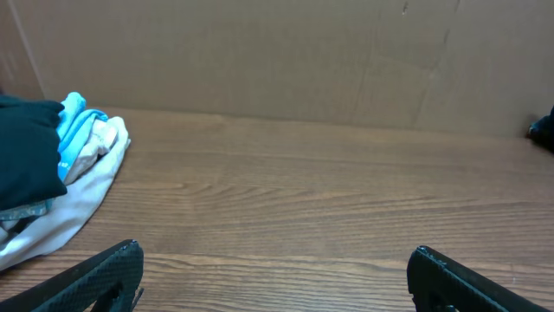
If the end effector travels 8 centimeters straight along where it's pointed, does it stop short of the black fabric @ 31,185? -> yes
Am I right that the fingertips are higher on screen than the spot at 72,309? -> yes
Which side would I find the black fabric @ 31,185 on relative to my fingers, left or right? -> left
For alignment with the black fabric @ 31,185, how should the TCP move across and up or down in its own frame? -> left: 20.1 centimeters / down: 4.9 centimeters
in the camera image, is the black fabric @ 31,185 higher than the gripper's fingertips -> yes
